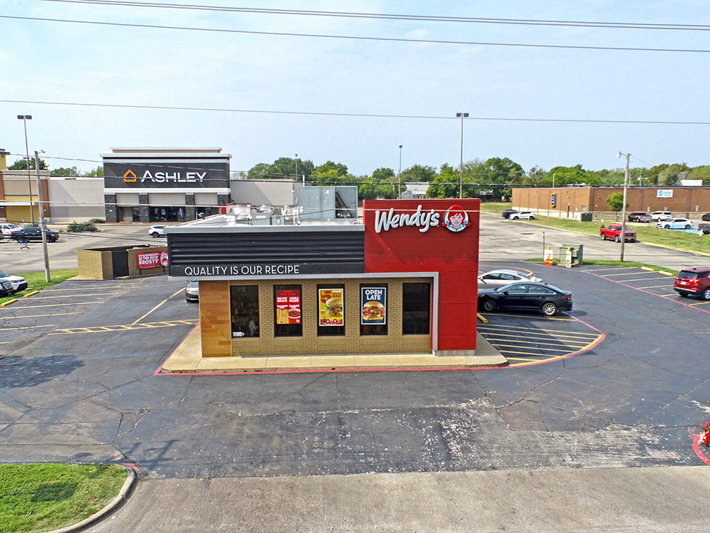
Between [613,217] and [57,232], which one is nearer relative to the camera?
[57,232]

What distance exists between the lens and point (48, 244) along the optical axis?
54341 millimetres

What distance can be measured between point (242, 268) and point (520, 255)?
36.2m

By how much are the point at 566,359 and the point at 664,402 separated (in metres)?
3.84

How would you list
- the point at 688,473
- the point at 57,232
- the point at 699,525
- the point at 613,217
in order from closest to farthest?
the point at 699,525 < the point at 688,473 < the point at 57,232 < the point at 613,217

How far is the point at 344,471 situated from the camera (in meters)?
10.7

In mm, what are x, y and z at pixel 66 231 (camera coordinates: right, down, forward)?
(-37689, -4601, 66122)

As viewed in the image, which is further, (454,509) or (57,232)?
(57,232)

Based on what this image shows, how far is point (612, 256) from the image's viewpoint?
46.0m

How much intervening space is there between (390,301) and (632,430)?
8022 mm

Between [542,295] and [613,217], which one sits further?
[613,217]

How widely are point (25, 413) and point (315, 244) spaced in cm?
950

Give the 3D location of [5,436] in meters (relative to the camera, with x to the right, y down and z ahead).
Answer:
(-8.36, 4.06, 12.06)

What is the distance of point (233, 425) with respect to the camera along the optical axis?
41.8 feet

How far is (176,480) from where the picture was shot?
33.8ft

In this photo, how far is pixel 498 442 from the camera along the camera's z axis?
1208cm

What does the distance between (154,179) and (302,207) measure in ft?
182

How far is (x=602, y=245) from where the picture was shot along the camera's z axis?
53.1m

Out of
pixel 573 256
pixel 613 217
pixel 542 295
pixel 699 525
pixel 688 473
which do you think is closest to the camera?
pixel 699 525

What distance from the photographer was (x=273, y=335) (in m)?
17.6

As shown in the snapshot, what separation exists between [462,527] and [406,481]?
5.48 feet

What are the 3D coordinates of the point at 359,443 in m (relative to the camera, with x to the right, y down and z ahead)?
(0.10, 4.10, 11.91)

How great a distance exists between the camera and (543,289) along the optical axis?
24581mm
